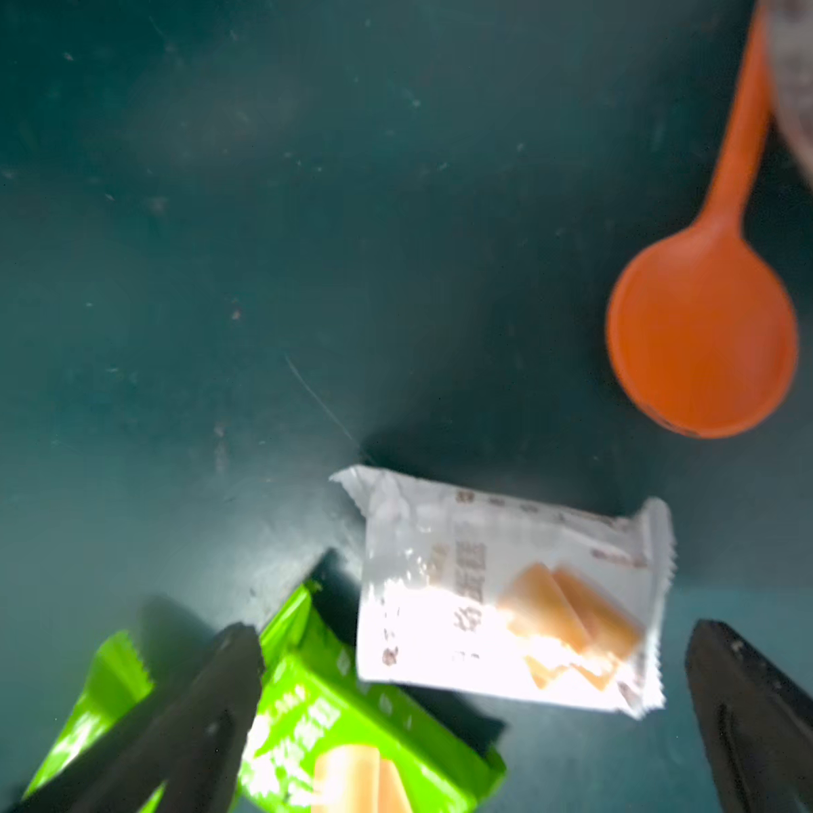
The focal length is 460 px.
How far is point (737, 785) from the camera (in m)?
0.077
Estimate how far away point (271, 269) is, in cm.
12.4
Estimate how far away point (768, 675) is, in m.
0.072
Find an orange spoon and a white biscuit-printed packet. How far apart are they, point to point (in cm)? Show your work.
Orange spoon: at (702, 343), depth ≈ 10.9 cm
White biscuit-printed packet: at (513, 594), depth ≈ 11.0 cm
Gap across the image ≈ 7.2 cm
Depth gap = 11.0 - 10.9 = 0.1 cm
Distance = sqrt(gap across the image^2 + depth gap^2) = sqrt(7.2^2 + 0.1^2) = 7.2 cm
